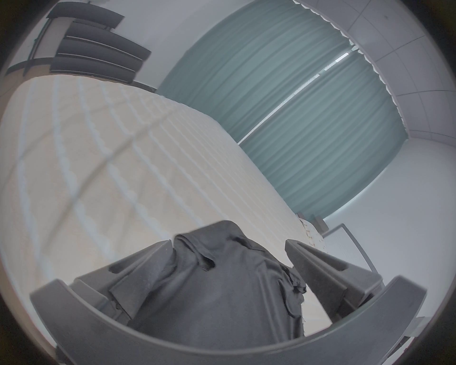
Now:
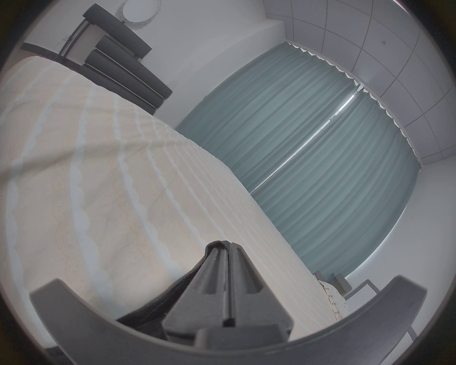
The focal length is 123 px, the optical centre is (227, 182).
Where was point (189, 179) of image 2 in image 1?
[191, 138]
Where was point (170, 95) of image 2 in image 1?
[149, 55]
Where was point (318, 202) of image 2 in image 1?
[301, 151]
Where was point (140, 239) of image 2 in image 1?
[180, 172]
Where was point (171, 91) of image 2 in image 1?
[149, 51]
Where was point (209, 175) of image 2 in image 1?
[203, 132]
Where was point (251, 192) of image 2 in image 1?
[240, 141]
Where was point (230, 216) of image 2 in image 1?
[222, 160]
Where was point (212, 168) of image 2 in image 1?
[204, 125]
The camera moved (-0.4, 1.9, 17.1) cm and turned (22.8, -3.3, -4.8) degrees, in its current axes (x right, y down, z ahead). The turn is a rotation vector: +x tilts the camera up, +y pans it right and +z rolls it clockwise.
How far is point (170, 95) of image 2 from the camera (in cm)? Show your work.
Same point in image 1: (149, 55)
Lens distortion: too large to triangulate
Estimated depth ≈ 145.4 cm
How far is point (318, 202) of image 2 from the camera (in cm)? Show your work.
Same point in image 1: (301, 151)
Lens distortion: too large to triangulate
Estimated depth ≈ 116.5 cm
